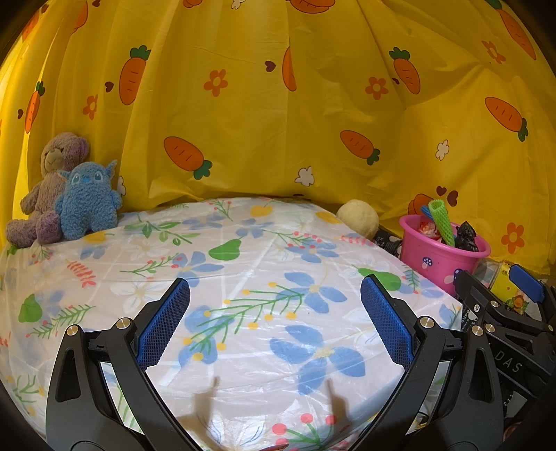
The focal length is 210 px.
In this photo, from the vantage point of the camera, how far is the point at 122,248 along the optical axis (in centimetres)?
35.9

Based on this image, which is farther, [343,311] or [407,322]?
[343,311]

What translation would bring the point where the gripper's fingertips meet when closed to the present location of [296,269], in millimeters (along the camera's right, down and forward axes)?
(37, 49, 226)

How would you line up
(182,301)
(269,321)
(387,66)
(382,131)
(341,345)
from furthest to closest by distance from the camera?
1. (382,131)
2. (387,66)
3. (269,321)
4. (341,345)
5. (182,301)

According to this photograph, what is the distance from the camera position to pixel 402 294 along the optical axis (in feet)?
0.955

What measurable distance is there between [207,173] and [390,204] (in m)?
0.663

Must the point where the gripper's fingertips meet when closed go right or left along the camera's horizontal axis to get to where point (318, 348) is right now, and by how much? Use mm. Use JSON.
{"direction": "right", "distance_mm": 50}

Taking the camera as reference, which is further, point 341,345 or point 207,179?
point 207,179

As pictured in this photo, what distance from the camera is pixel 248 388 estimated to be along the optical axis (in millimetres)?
155

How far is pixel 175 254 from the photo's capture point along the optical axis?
14.53 inches

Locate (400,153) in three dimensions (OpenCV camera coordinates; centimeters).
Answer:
(46.3, -24.9, 65.3)

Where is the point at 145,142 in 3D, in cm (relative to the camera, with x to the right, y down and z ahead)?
(-31.8, -19.2, 42.3)

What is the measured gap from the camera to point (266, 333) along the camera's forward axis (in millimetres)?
226

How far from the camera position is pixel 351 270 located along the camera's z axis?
1.181 feet

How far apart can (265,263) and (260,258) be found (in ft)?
0.055

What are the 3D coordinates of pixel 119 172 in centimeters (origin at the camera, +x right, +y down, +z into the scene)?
(-42.3, -13.2, 45.2)

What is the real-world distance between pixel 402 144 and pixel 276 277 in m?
0.668

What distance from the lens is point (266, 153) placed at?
548 millimetres

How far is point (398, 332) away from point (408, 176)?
2.458 ft

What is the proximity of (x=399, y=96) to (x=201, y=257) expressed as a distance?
0.797 m

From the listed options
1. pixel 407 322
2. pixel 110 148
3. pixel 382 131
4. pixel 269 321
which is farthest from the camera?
pixel 382 131

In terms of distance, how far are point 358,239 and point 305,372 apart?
36.0 centimetres

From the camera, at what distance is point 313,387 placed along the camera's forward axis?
0.158 m

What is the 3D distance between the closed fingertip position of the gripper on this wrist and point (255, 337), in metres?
0.135

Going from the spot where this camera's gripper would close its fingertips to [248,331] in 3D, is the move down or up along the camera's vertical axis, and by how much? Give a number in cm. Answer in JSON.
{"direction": "down", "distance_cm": 9.7}

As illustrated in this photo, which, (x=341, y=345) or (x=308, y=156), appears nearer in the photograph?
(x=341, y=345)

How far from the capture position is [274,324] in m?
0.240
